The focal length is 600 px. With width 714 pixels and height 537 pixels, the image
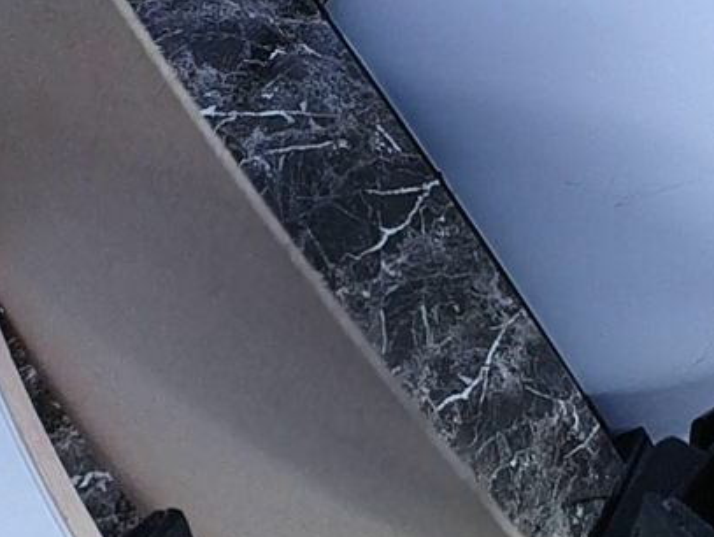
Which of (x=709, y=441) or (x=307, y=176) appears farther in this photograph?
(x=307, y=176)

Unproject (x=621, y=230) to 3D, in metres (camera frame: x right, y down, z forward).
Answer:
(0.297, -0.040, 0.631)

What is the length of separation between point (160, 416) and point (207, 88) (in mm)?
392

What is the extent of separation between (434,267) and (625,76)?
0.947 ft

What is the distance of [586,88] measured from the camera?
60.2 cm

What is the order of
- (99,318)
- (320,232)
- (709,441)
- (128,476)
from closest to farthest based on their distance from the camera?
(709,441), (99,318), (128,476), (320,232)

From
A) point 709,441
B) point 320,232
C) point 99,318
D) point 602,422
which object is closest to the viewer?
point 709,441

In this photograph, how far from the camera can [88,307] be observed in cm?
20.9

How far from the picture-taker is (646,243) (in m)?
0.617

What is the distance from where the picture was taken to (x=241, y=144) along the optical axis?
0.525m

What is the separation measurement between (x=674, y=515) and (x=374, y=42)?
2.458 ft

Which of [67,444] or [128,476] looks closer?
[128,476]

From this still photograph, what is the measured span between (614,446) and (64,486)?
59.4cm

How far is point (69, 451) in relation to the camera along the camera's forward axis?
332 mm

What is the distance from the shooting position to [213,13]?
22.72 inches

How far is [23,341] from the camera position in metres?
0.327

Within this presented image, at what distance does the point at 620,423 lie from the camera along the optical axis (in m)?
0.712

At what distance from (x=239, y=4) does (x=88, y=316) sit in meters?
0.498

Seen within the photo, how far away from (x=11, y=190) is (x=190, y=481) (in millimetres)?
138

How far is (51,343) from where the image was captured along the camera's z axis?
0.905 feet

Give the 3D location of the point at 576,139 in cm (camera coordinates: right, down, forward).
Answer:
(24.4, -14.2, 62.9)

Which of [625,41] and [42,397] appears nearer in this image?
[42,397]

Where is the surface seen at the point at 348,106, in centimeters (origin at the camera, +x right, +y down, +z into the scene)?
(-1.1, -17.6, 63.9)
